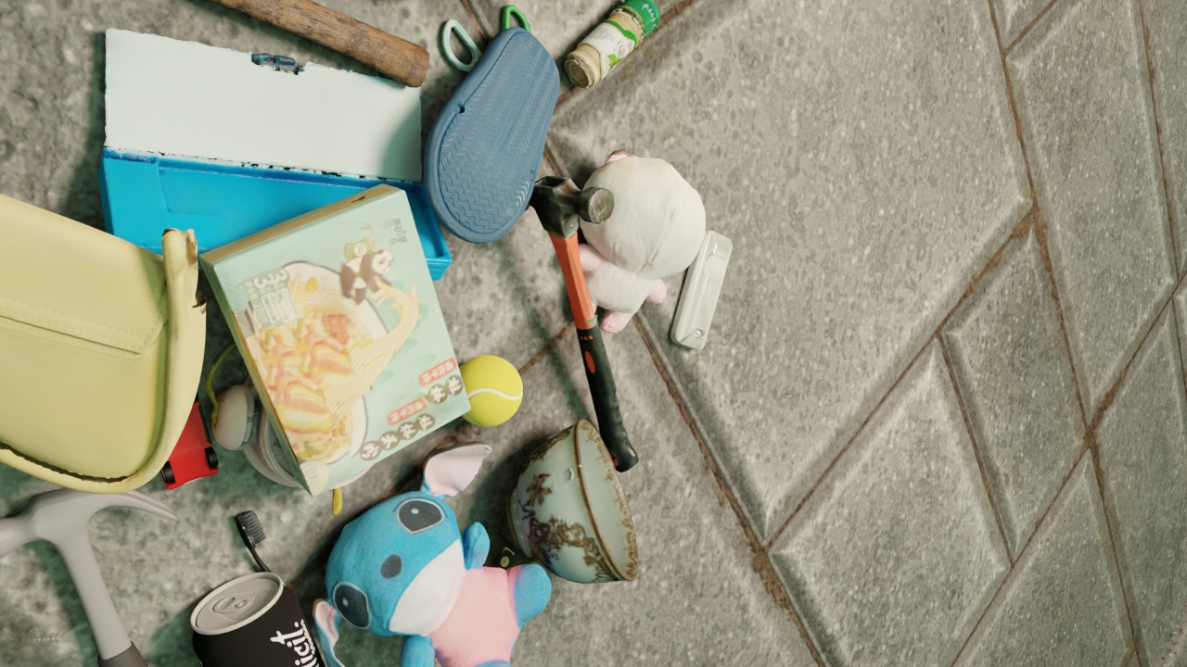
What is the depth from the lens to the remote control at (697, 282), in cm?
96.1
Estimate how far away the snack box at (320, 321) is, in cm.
62.8
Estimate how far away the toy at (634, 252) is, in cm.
84.6
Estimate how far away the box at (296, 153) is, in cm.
65.2
